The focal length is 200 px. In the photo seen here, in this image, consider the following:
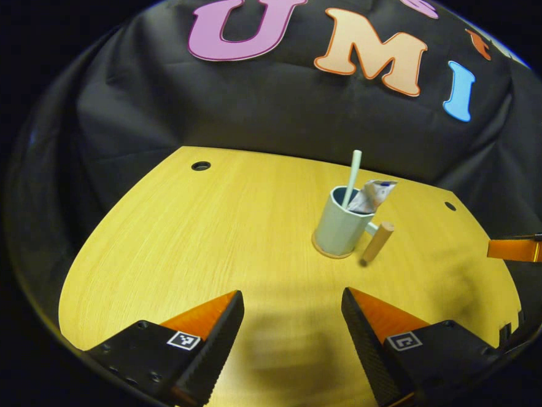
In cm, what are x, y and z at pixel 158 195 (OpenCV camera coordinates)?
(-22.5, -1.9, 34.6)

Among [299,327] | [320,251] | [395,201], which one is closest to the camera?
[299,327]

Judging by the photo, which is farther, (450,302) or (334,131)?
(334,131)

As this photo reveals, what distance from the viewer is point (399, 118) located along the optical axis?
41.4cm

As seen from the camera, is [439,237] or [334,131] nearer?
[439,237]

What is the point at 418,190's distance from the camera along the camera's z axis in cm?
47.1

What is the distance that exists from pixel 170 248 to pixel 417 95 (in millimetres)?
681

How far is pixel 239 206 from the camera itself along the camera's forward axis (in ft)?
1.117

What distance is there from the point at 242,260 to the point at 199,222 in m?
0.105

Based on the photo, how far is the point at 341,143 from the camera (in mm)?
494

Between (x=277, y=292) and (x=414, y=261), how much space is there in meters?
0.239

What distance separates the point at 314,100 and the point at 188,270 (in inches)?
18.76

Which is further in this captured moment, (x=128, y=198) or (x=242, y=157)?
(x=242, y=157)

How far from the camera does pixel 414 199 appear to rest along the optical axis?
423 mm

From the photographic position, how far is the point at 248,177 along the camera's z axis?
0.425 metres

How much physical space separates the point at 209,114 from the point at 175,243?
1.232 ft

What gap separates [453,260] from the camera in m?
0.249

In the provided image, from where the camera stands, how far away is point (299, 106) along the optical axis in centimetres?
42.9

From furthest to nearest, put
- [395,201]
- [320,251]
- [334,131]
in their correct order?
[334,131] → [395,201] → [320,251]

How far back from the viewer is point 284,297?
0.683 ft

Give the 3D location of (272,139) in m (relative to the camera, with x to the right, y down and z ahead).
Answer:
(0.000, -0.193, 0.502)

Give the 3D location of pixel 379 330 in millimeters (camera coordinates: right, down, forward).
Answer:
(55, 77, 72)

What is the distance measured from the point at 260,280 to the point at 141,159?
20.43 inches
